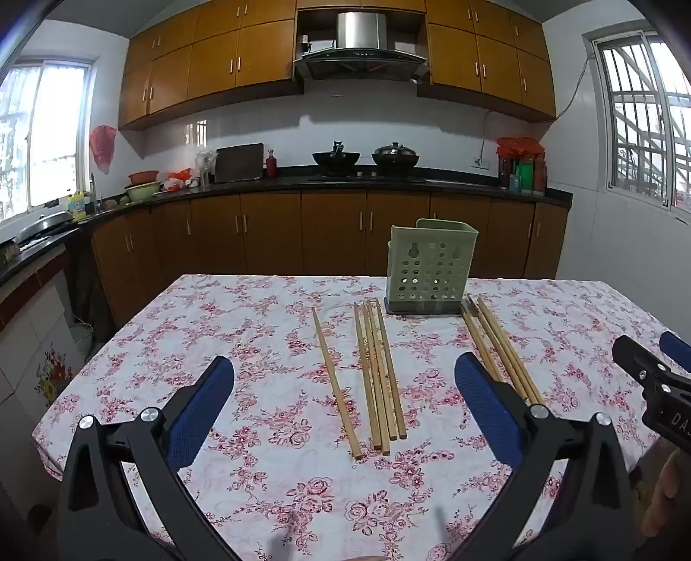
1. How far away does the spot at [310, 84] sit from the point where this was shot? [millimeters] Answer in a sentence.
The estimated depth of the spot at [310, 84] from the camera is 1664mm.
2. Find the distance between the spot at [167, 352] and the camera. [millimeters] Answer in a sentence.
The photo places the spot at [167, 352] at a depth of 308mm.
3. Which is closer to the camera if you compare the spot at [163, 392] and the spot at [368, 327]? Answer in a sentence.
Comparing the spot at [163, 392] with the spot at [368, 327], the nearer to the camera is the spot at [163, 392].
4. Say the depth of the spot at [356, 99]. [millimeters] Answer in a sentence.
The distance between the camera and the spot at [356, 99] comes out to 1715mm.
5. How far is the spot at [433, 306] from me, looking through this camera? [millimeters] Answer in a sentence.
In camera coordinates, the spot at [433, 306] has a depth of 419mm.
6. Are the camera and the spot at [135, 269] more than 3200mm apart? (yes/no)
No
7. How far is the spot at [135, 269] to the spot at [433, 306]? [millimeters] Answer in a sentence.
From the spot at [135, 269] to the spot at [433, 306] it is 1824mm.
